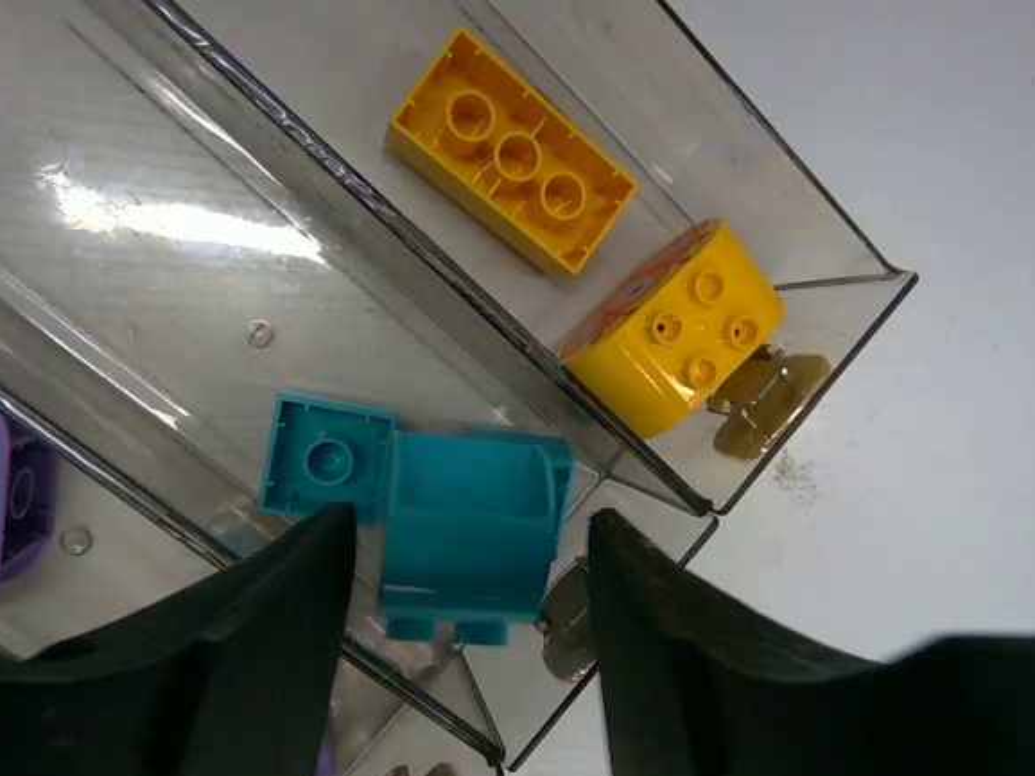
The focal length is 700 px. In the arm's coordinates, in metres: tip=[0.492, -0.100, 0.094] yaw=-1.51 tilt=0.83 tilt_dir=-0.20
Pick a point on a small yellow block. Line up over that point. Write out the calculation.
Small yellow block: pixel (483, 135)
Spot straight below the gripper: (467, 520)
Gap right in the picture ≈ 0.014 m
Gap up in the picture ≈ 0.092 m
Picture right, in the arm's axes = (cos(yaw), sin(yaw)) = (cos(-1.51), sin(-1.51)) = (0.061, -0.998)
Picture up, in the arm's axes = (-sin(yaw), cos(yaw)) = (0.998, 0.061)
Move = gap right × picture right + gap up × picture up = 0.014 × (0.061, -0.998) + 0.092 × (0.998, 0.061) = (0.093, -0.008) m
Target = tip + move = (0.492, -0.100) + (0.093, -0.008) = (0.585, -0.108) m
Distance to move = √(0.093² + (-0.008)²) = 0.093 m
Lined up already (within 0.02 m)? 0.093 ≥ 0.02, so no
